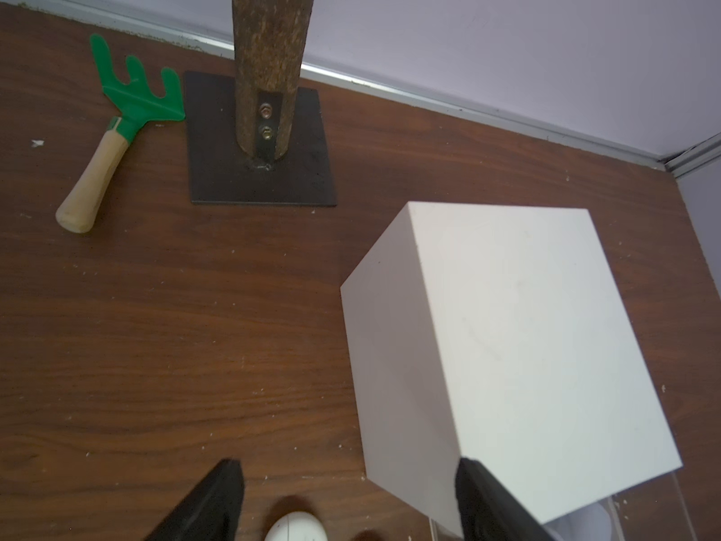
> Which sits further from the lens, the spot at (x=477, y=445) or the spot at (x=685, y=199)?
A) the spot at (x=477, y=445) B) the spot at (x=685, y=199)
B)
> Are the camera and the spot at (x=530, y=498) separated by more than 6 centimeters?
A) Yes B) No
A)
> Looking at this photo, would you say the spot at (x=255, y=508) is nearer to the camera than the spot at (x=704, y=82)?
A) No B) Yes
B)
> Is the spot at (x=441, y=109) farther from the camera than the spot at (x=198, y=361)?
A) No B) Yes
B)
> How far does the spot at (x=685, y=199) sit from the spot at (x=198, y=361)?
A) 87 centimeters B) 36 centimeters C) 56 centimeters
A)
